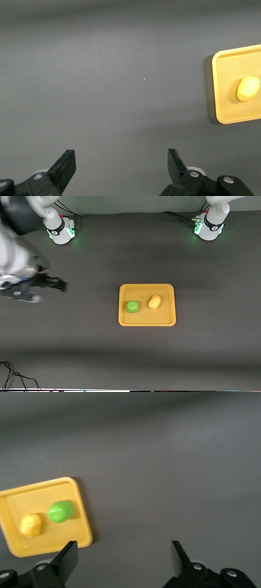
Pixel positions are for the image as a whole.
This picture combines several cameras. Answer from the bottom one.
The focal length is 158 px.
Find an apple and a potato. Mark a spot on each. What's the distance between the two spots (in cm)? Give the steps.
Apple: pixel (60, 511), depth ≈ 51.8 cm
Potato: pixel (30, 525), depth ≈ 54.5 cm
Difference across the image ≈ 12.9 cm
Depth difference = 54.5 − 51.8 = 2.7 cm
Distance = √(difference across the image² + depth difference²) = √(12.9² + 2.7²) = 13.2 cm
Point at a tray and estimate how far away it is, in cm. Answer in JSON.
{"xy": [81, 514], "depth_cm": 55.7}
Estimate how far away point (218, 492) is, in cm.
53.1
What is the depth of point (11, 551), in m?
0.589
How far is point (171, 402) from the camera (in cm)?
49.2
